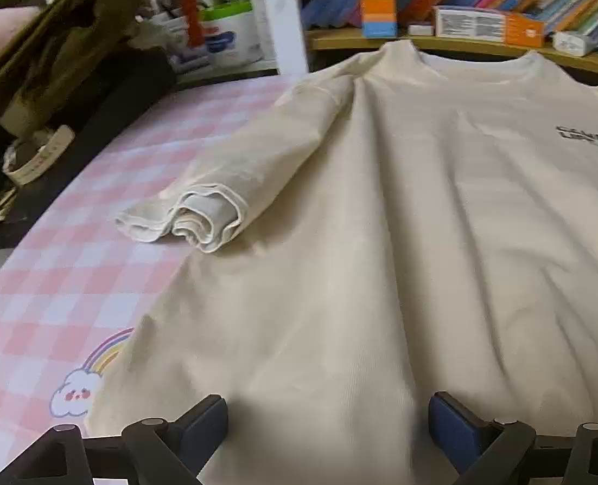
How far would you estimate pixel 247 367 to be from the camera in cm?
17.4

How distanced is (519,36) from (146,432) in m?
0.56

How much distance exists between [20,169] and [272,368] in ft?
1.22

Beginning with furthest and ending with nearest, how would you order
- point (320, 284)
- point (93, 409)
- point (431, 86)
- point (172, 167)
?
point (431, 86), point (172, 167), point (320, 284), point (93, 409)

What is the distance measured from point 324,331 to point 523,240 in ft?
0.42

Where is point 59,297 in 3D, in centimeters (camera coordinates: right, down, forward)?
(-16.5, 3.1, 24.4)

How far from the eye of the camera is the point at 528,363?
151 mm

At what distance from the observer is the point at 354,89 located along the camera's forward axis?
16.03 inches

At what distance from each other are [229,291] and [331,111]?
208mm

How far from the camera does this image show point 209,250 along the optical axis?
0.23 metres

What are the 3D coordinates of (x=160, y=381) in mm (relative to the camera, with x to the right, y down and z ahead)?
(-65, 62, 172)

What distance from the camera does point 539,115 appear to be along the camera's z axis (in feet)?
1.10

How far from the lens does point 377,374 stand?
0.15 m

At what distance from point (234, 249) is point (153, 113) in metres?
0.34

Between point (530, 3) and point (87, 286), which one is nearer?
point (87, 286)

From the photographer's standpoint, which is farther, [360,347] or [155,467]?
[360,347]

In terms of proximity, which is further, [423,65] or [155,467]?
[423,65]

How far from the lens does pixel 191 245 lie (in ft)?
0.81

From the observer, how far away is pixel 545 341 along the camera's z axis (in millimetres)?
157

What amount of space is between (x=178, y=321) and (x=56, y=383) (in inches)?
3.27

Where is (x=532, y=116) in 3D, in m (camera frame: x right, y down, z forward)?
(0.219, -0.130, 0.332)

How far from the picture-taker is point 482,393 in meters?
0.14

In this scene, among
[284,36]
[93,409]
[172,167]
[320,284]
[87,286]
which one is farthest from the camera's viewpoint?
[284,36]
